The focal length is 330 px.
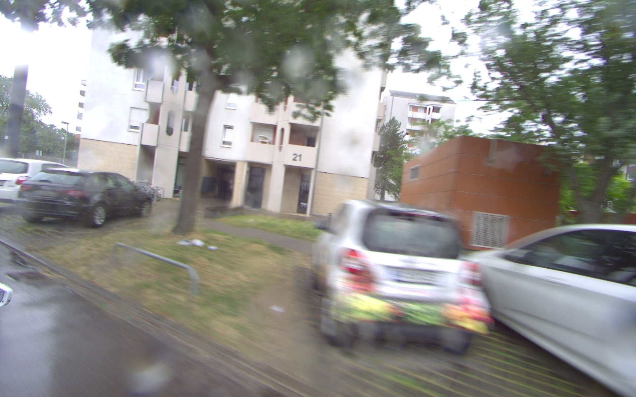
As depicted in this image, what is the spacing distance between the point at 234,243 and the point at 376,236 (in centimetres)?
478

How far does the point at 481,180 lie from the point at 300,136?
49.7 feet

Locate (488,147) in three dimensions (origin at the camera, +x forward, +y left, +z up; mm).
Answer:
(10074, -5205, 1779)

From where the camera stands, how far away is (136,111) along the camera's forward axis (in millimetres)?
21682

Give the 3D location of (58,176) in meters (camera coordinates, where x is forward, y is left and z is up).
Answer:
(7.83, 6.25, 0.71)

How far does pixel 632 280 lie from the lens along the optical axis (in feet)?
9.28

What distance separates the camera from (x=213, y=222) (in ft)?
38.7

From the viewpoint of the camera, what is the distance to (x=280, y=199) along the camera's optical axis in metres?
21.5

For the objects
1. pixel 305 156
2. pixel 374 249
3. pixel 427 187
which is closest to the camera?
pixel 374 249

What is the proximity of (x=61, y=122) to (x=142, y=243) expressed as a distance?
26418mm

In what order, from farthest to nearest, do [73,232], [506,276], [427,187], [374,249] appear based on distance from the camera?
[427,187] → [73,232] → [506,276] → [374,249]

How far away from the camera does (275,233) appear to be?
11037 mm

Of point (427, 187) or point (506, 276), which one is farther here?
point (427, 187)

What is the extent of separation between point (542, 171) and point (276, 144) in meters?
15.9

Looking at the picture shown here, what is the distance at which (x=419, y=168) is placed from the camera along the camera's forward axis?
14.9 metres

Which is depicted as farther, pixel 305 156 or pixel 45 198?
pixel 305 156

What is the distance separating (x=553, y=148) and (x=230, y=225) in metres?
10.0

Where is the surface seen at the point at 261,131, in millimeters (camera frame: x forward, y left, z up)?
(23324, 4108, 5220)

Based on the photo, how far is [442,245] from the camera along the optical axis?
340 cm

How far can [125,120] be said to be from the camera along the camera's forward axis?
2157cm

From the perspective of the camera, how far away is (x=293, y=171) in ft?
76.4

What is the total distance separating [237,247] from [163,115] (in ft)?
56.2

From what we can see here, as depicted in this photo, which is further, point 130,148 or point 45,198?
point 130,148
